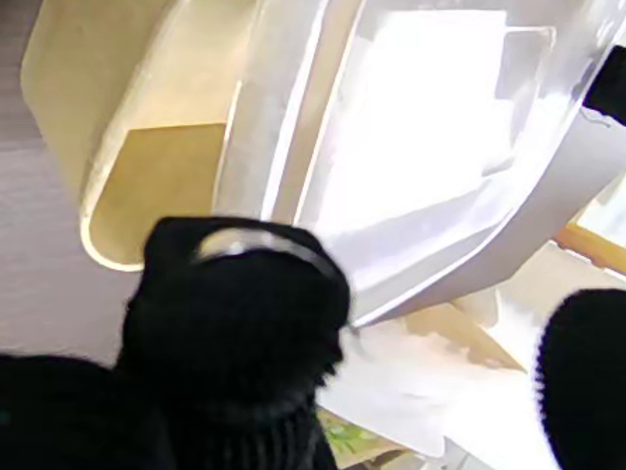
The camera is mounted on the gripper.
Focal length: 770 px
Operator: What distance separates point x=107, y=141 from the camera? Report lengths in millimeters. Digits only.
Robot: 170
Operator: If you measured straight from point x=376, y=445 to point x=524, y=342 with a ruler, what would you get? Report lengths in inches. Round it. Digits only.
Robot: 11
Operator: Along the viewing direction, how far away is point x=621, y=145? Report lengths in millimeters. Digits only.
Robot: 692
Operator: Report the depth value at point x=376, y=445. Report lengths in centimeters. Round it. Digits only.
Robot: 48
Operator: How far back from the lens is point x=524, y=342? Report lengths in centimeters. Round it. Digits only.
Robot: 73
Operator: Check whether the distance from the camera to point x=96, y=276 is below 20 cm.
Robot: no
